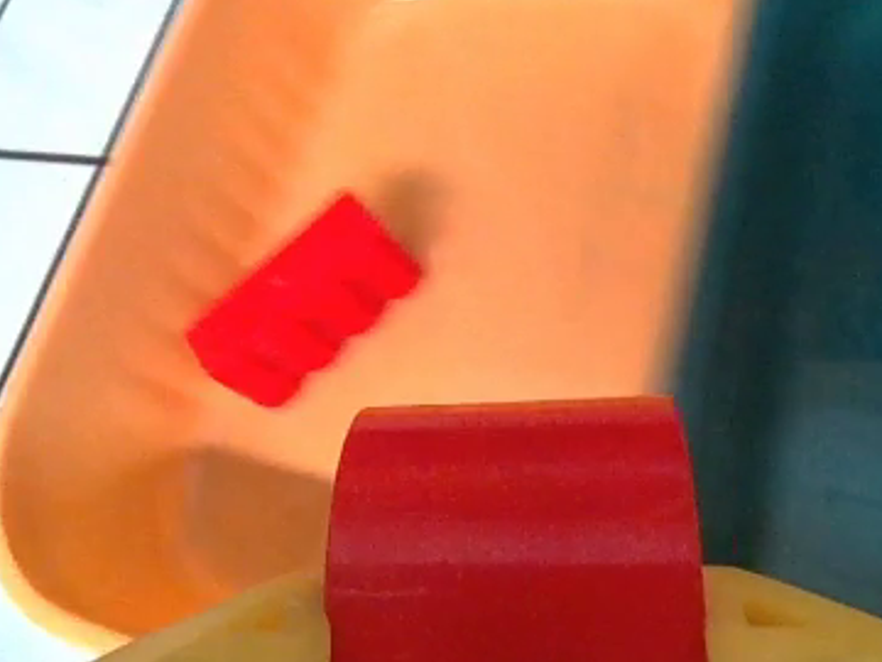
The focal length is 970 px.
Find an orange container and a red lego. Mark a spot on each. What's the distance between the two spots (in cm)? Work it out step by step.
Orange container: pixel (461, 20), depth ≈ 33.4 cm
Red lego: pixel (515, 579), depth ≈ 7.5 cm
Offset across the image ≈ 11.1 cm
Depth offset = 33.4 - 7.5 = 25.9 cm
Distance = sqrt(offset across the image^2 + depth offset^2) = sqrt(11.1^2 + 25.9^2) = 28.2 cm
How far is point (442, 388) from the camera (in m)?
0.277
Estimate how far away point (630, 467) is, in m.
0.079
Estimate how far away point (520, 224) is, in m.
0.293
